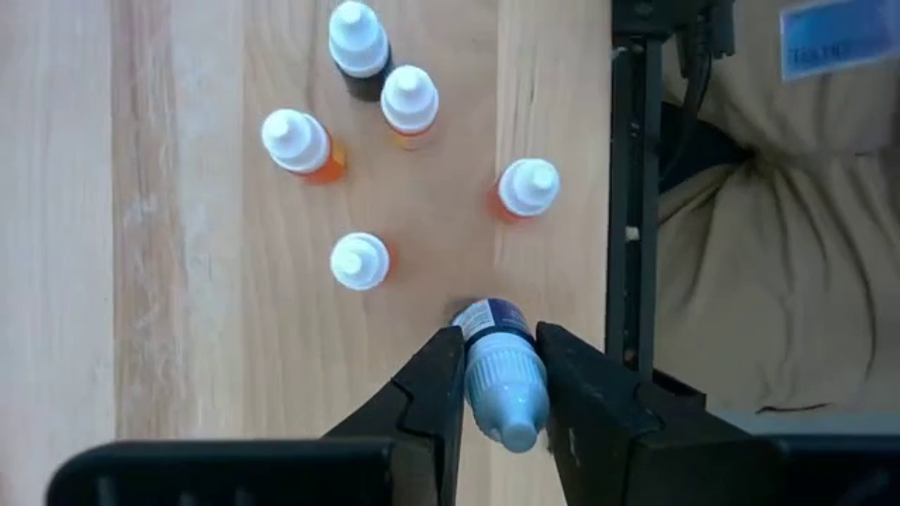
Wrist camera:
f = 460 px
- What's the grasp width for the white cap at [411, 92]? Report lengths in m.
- That'd be about 0.016 metres.
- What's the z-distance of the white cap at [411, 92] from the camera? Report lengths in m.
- I'd estimate 0.125 metres.
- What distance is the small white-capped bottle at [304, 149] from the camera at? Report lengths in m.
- About 0.128 metres from the camera.
